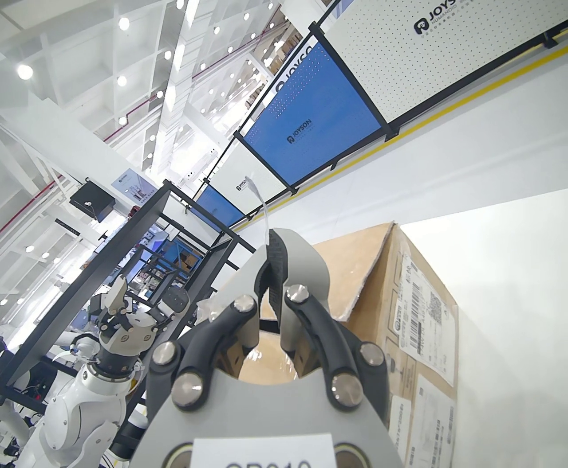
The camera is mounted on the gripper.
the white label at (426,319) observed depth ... 0.6 ft.
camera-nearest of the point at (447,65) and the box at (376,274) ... The box at (376,274).
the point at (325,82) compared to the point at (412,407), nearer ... The point at (412,407).
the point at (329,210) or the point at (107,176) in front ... The point at (329,210).
